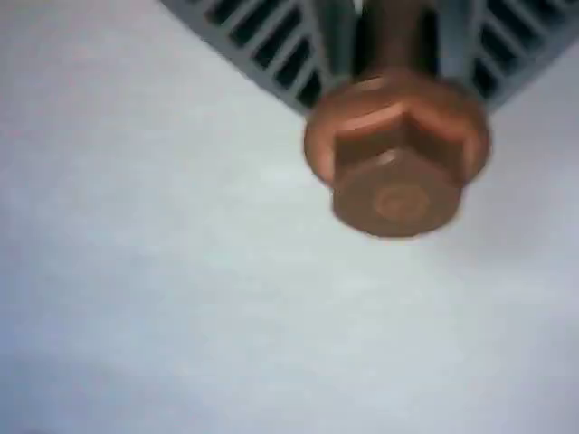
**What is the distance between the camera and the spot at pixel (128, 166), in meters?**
0.132 meters

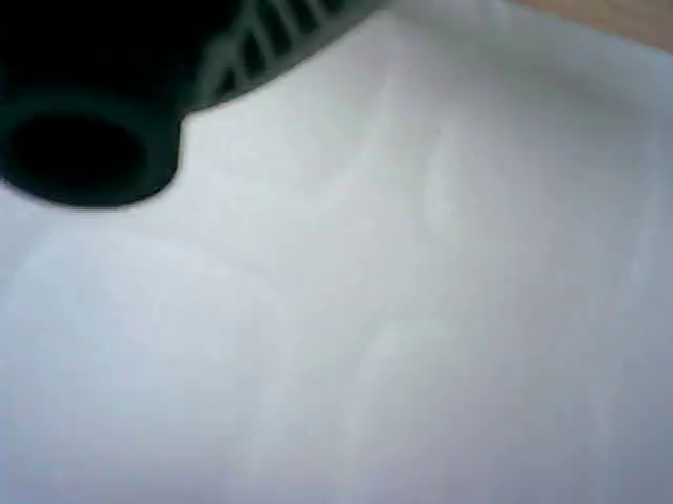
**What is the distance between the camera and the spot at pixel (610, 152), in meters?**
0.209 meters

